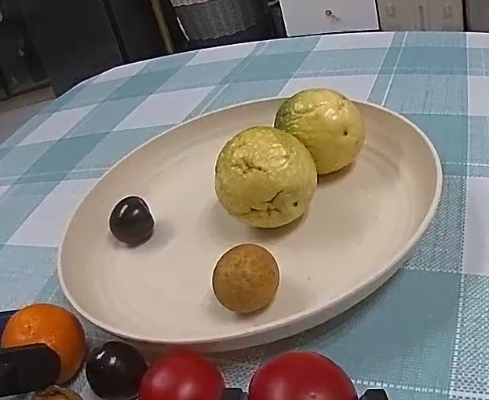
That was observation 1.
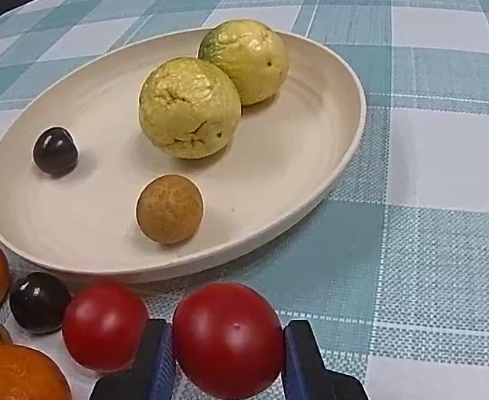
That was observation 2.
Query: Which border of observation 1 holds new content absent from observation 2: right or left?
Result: left
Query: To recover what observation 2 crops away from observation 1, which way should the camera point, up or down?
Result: up
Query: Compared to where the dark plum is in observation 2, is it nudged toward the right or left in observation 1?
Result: right
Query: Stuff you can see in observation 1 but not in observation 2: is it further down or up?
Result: up
